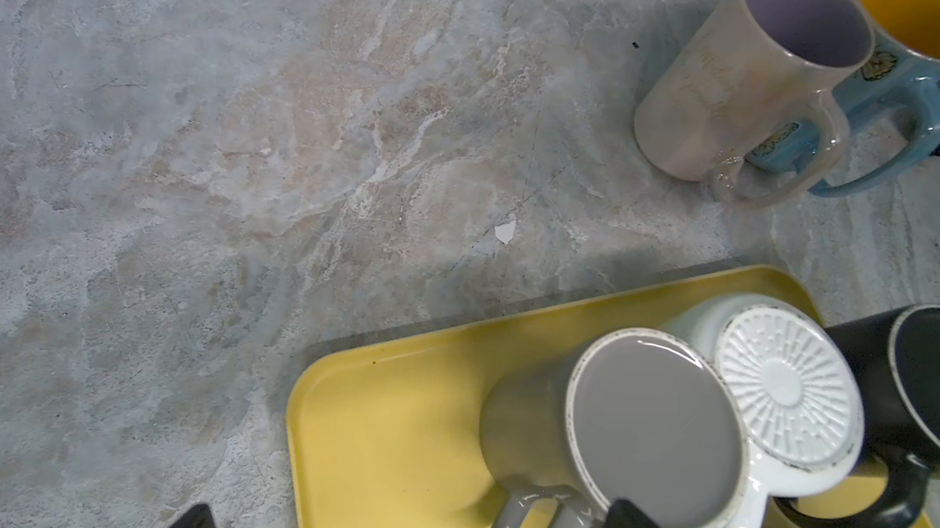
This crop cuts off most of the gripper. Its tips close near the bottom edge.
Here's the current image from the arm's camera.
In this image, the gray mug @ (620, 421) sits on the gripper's right.
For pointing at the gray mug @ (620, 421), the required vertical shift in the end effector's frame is down.
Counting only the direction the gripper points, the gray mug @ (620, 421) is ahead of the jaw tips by 2.4 in.
